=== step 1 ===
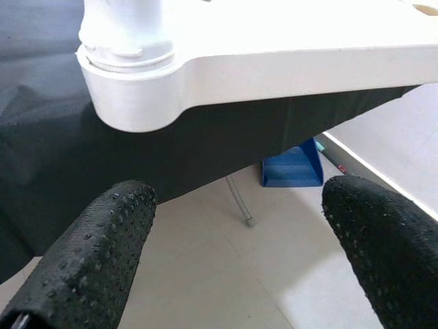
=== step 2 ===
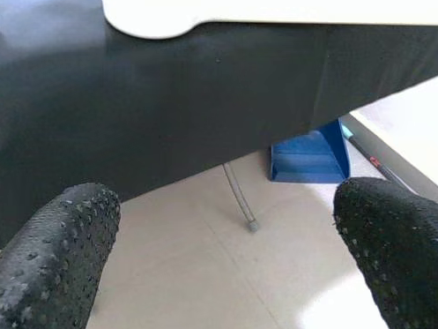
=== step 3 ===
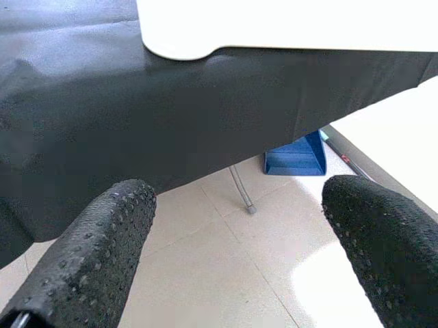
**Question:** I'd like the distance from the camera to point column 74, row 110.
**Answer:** 19.4 cm

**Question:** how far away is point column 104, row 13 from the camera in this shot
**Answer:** 24.9 cm

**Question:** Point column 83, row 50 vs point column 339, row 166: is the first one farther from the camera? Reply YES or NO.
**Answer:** NO

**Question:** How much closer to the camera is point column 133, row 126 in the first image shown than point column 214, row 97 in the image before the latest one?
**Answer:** 7.5 cm

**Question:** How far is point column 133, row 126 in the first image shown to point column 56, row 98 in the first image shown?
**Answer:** 6.0 cm

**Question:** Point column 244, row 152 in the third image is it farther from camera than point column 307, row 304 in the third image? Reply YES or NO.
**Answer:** NO

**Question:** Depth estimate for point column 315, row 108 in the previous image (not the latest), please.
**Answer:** 34.6 cm

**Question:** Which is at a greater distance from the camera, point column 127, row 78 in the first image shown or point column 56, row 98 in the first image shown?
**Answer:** Point column 56, row 98 in the first image shown

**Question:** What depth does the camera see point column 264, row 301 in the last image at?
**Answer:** 78.2 cm

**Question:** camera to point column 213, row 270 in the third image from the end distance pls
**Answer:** 84.2 cm

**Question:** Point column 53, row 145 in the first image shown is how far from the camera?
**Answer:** 19.5 cm

